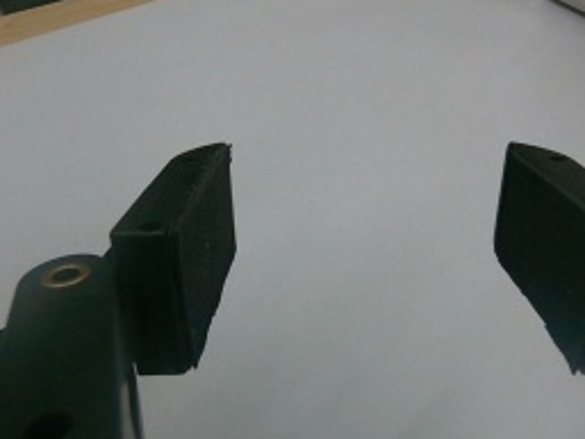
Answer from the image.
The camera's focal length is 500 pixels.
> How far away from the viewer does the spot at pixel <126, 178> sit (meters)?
About 0.248 meters
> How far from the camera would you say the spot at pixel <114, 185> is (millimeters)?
About 245 millimeters
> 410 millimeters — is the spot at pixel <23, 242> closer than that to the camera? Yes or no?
Yes
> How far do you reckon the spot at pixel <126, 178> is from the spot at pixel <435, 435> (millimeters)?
About 179 millimeters
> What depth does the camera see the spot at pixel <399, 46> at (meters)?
About 0.331 meters
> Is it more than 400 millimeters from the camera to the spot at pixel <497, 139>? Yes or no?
No
